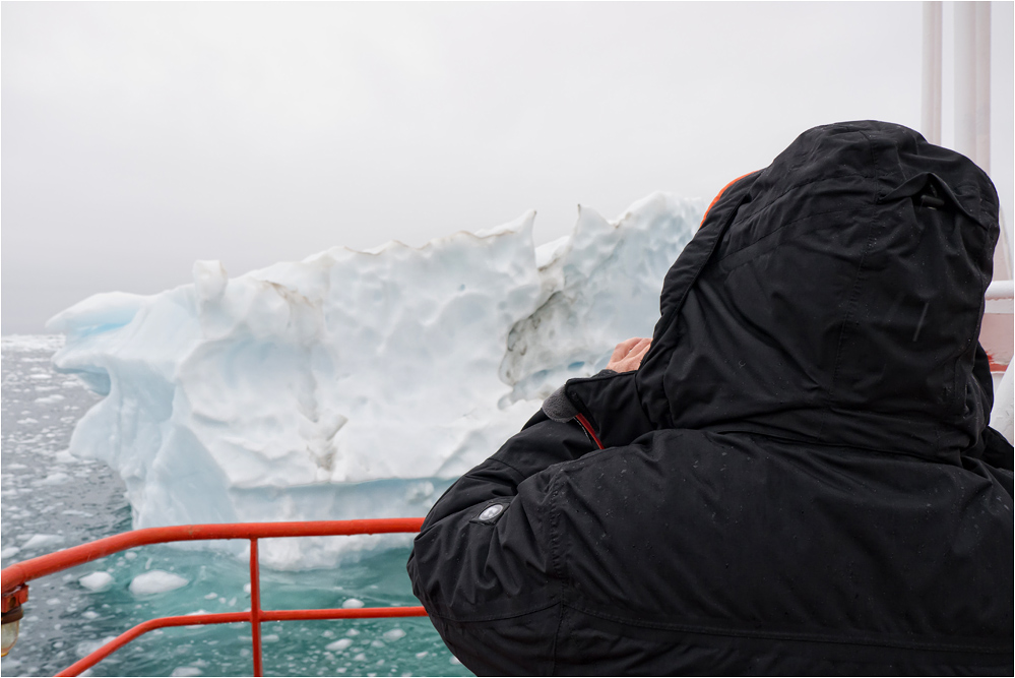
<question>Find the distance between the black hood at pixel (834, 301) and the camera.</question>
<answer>about 684mm</answer>
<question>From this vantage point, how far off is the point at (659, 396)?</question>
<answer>about 742mm</answer>
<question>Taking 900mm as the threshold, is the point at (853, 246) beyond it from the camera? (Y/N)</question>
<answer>N</answer>
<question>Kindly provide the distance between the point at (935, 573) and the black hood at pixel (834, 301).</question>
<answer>about 261mm</answer>
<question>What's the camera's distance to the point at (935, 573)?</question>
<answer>about 676mm</answer>
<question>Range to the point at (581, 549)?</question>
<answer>about 692mm</answer>
